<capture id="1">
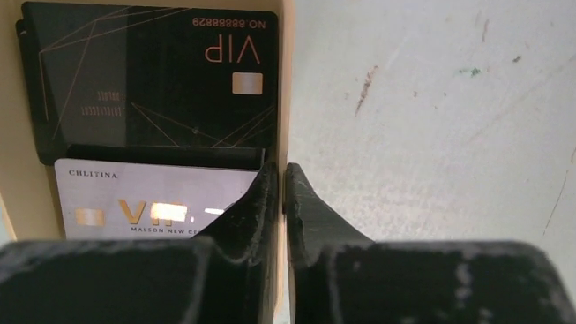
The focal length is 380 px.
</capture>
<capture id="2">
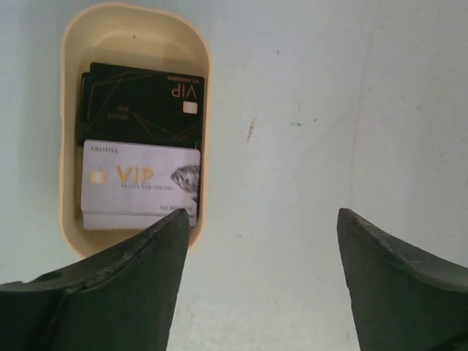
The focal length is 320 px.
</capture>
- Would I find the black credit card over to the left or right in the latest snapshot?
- left
